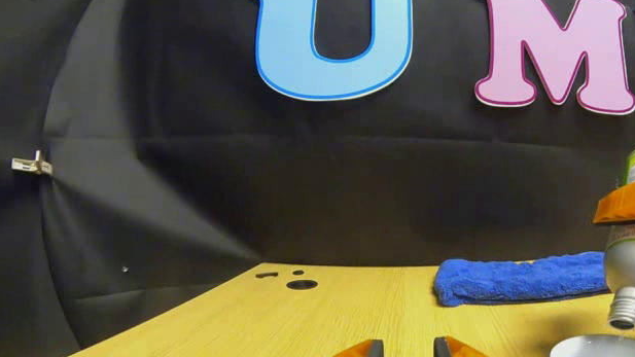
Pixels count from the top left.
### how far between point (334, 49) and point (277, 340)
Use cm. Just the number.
52.0

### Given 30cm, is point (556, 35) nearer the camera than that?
No.

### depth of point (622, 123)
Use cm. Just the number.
44.7

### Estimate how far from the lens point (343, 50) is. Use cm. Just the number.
55.1

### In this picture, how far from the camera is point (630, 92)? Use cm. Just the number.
42.4

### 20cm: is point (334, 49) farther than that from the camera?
Yes.

